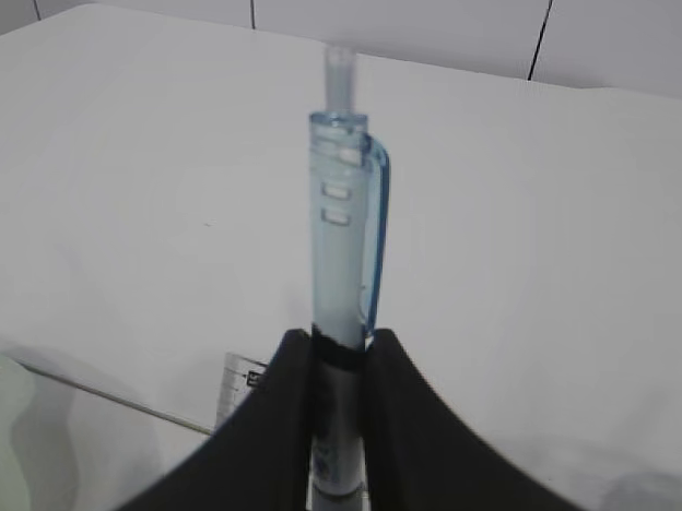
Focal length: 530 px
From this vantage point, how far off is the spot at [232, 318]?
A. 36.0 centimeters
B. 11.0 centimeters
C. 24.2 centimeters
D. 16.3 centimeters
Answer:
A. 36.0 centimeters
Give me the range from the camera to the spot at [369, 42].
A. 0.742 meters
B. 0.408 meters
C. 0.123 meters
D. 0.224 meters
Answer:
A. 0.742 meters
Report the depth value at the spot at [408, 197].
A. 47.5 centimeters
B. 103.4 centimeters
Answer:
A. 47.5 centimeters
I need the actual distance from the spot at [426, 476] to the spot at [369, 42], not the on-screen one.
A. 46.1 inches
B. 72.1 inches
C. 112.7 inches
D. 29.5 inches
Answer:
D. 29.5 inches
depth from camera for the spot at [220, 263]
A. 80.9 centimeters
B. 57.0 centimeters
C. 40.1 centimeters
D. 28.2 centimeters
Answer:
C. 40.1 centimeters
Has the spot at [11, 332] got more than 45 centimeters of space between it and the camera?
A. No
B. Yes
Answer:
A. No
